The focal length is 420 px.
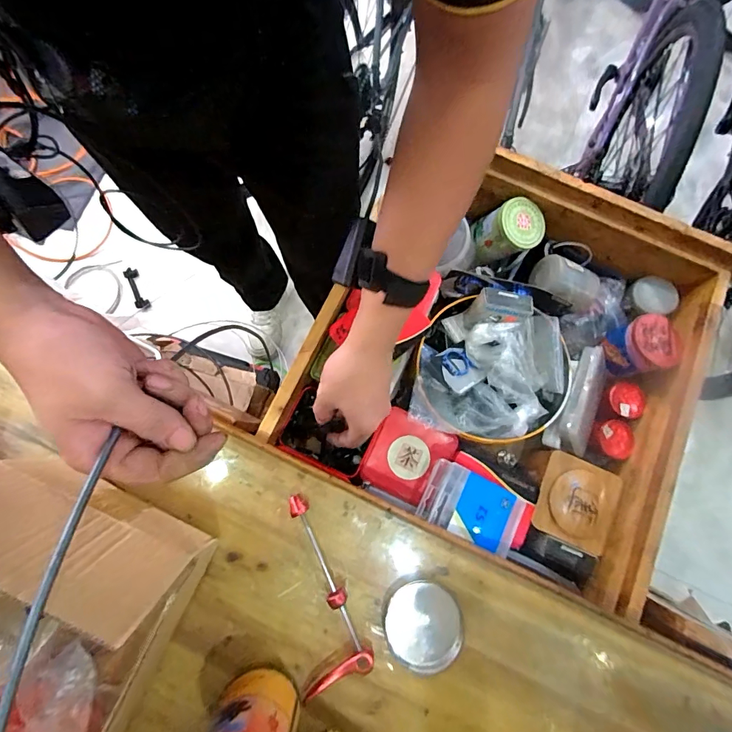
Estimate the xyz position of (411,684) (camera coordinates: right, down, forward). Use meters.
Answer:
(0.040, 0.279, 0.390)

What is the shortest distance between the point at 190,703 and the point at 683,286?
71.2cm

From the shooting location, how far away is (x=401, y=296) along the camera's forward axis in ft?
1.143

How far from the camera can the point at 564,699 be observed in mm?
393

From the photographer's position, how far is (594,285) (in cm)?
53.7

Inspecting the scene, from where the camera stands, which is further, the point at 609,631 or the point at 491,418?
the point at 491,418

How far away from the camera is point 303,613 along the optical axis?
0.393m

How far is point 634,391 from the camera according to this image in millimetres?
542

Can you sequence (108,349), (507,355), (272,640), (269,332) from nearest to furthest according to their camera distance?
(108,349), (272,640), (507,355), (269,332)

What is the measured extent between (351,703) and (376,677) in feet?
0.095

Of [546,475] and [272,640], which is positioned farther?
[546,475]

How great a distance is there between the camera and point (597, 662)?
0.391 m

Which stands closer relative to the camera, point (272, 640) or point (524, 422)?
point (272, 640)

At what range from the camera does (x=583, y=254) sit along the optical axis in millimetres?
582

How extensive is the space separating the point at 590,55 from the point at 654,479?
6.056 feet

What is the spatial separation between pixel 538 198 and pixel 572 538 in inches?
16.68

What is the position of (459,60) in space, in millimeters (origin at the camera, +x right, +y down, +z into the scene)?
(65, -212, 273)

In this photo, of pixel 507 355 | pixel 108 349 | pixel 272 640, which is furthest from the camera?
pixel 507 355

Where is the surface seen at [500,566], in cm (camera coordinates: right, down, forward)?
(12.5, 18.4, 40.1)

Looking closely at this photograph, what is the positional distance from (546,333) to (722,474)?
1093 millimetres

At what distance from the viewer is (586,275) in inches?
20.74

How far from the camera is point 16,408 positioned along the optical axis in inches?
16.26

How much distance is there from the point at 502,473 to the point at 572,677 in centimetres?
18.9
